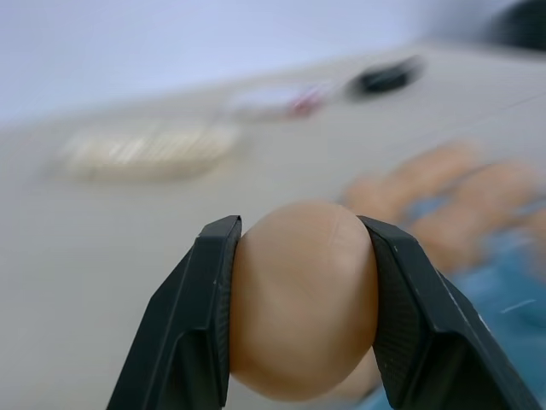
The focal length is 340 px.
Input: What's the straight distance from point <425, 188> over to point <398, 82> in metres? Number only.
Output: 0.366
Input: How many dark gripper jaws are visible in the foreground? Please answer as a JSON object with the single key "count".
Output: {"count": 2}
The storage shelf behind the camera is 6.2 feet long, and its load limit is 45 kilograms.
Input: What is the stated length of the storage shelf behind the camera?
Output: The stated length of the storage shelf is 6.2 feet.
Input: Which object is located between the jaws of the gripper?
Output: A smooth, tan egg is located between the jaws of the gripper.
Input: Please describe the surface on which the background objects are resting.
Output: The background objects are resting on a plain, pale grey or beige surface.
